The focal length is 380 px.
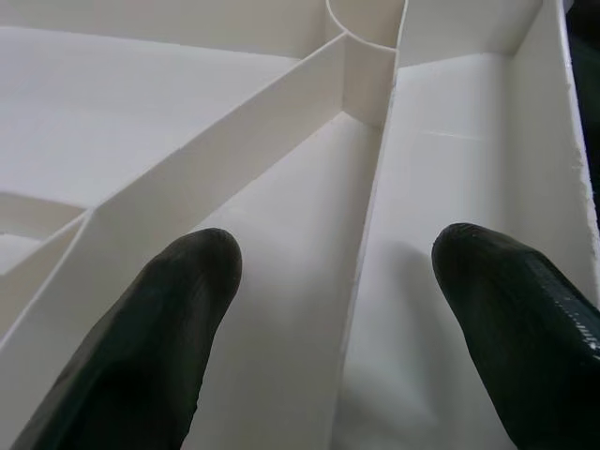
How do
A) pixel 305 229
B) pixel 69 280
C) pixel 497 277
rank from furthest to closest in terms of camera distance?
1. pixel 305 229
2. pixel 69 280
3. pixel 497 277

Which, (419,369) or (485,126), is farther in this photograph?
(485,126)

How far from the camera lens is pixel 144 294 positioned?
2.50 inches

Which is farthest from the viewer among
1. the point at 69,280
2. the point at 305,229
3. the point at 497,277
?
the point at 305,229

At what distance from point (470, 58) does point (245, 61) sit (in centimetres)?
11.1

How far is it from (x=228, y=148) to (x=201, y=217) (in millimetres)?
27

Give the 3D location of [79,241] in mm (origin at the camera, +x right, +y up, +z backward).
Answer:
(-59, -5, -103)

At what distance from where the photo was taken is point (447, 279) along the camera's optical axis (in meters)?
0.095

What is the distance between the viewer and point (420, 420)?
9.5cm

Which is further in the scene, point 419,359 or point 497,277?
point 419,359

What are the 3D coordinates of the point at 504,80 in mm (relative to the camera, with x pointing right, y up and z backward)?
(96, 67, -176)

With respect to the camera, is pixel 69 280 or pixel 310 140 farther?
pixel 310 140

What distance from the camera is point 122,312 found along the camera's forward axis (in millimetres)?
60

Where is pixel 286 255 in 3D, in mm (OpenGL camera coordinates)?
(-5, -11, -135)

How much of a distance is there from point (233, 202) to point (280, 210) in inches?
0.75

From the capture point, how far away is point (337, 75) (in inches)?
6.30

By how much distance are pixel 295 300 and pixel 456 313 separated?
0.050 metres

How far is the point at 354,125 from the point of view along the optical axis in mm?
167

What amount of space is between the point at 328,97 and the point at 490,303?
0.382 feet

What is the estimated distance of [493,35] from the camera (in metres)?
0.155

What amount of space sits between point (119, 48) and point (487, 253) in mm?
199

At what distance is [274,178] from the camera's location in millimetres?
155

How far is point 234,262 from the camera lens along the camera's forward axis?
0.098 metres
